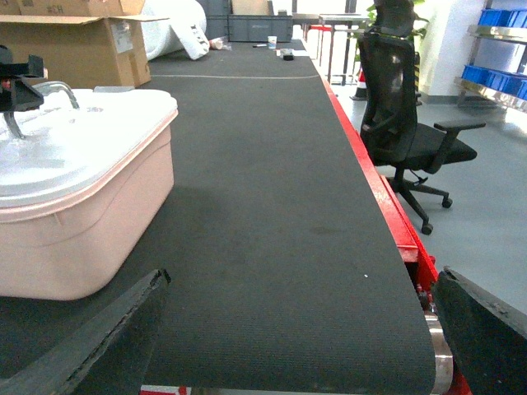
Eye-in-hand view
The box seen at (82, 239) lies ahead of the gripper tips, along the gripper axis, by 18 cm.
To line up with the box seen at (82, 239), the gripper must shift left.
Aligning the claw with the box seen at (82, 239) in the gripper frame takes 19 cm left and 12 cm down.
